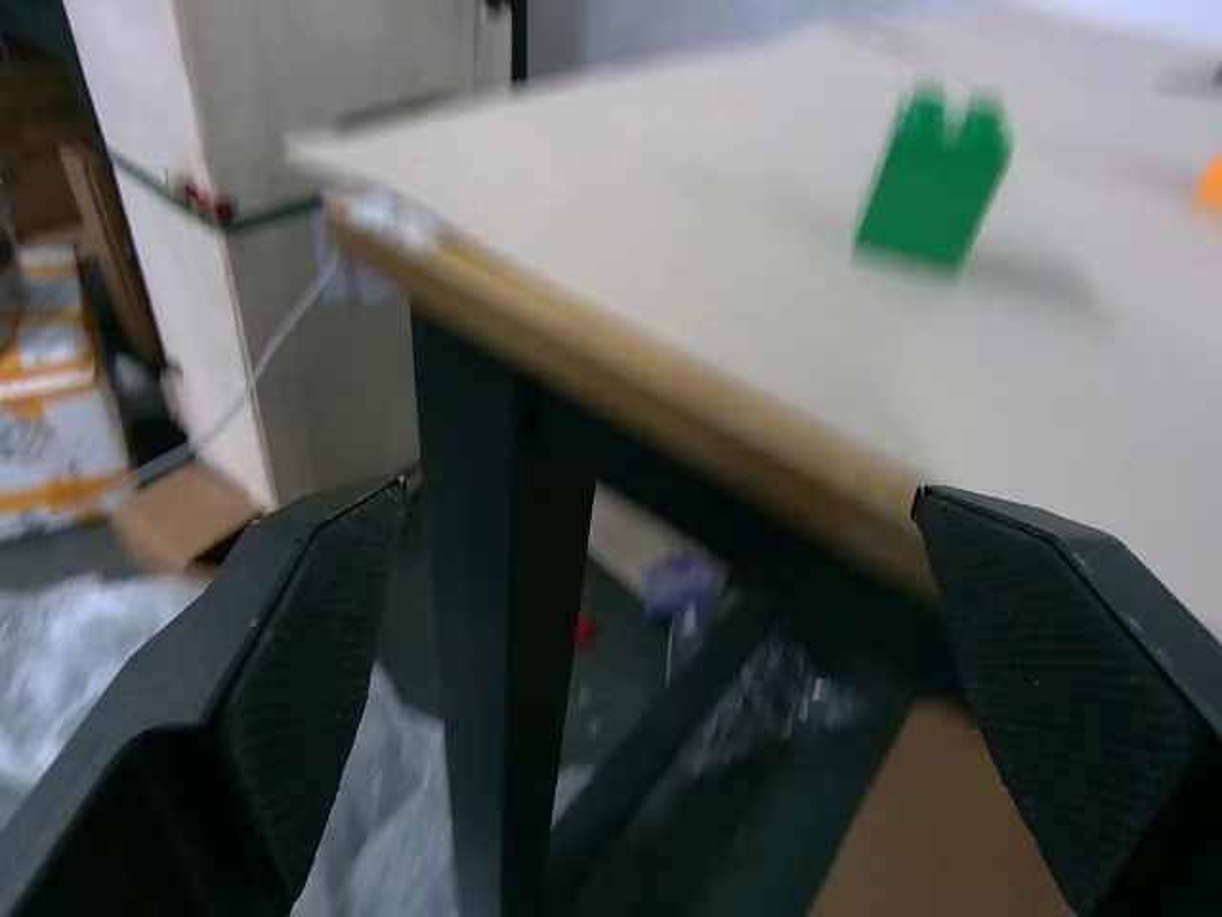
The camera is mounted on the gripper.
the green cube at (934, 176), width 33 mm
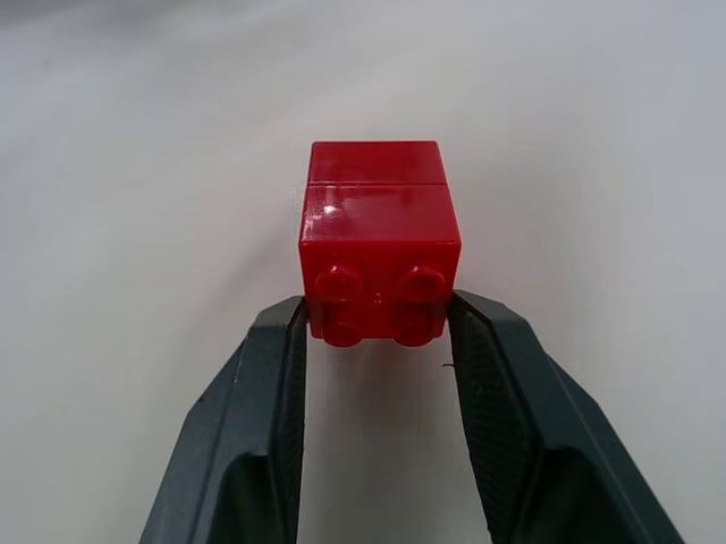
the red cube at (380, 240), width 32 mm
